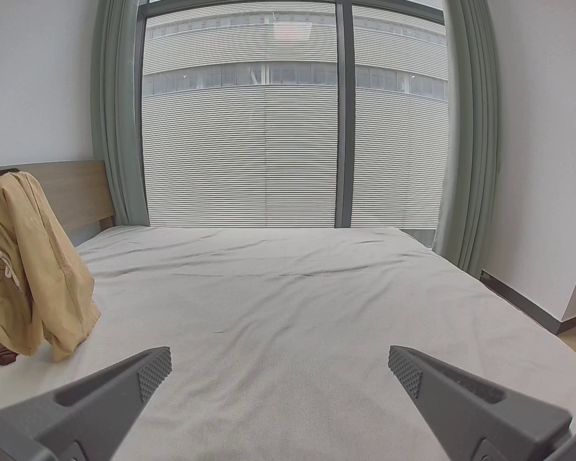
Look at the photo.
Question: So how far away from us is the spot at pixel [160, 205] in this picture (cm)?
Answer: 154.4

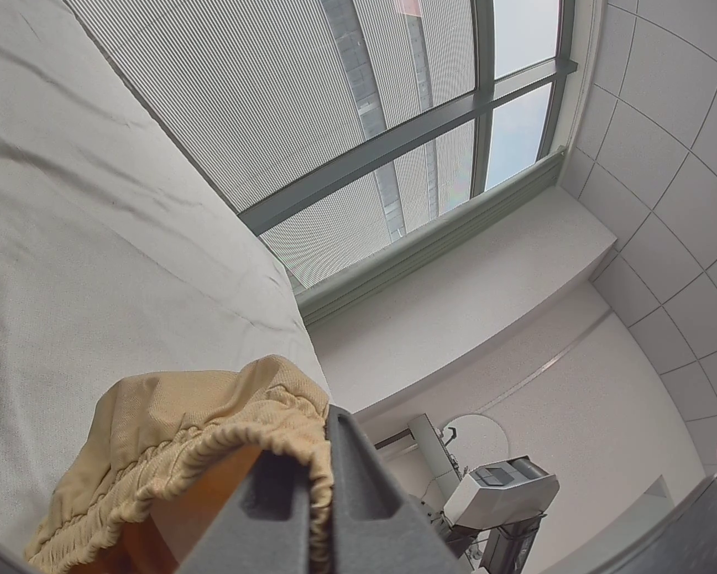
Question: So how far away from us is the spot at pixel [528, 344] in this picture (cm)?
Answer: 265.5

